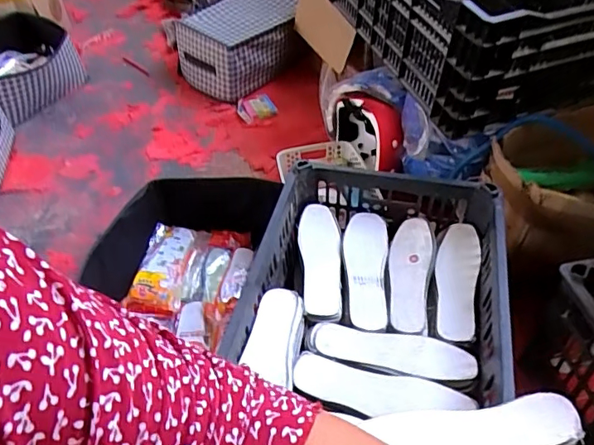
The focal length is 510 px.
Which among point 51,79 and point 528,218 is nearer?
point 528,218

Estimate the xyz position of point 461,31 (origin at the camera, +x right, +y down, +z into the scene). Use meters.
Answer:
(0.250, -0.291, 0.789)

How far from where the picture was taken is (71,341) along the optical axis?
213 millimetres

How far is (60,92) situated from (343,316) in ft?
4.848

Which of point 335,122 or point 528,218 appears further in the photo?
point 335,122

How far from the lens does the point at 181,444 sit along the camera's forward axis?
0.249 meters

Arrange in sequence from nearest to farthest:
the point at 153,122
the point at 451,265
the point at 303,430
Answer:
the point at 303,430 < the point at 451,265 < the point at 153,122

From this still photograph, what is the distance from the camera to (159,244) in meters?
1.080

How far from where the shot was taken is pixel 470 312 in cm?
76.7

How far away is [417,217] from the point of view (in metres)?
0.889

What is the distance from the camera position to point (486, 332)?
70.9 cm

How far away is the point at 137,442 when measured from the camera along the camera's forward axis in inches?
9.10

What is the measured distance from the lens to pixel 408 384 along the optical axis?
690 mm

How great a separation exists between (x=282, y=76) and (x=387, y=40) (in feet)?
2.163

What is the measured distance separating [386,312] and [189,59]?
4.213 feet

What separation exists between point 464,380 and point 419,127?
1.748 ft

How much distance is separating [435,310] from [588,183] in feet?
1.364

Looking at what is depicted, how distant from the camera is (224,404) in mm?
272

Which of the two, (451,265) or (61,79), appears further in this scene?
(61,79)

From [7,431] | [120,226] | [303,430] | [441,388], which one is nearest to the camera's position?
[7,431]

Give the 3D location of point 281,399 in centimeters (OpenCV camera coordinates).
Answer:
(-0.9, 10.2, 29.2)

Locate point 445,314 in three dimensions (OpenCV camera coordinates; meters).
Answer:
(0.228, 0.142, 0.797)

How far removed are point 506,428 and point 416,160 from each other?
633 mm
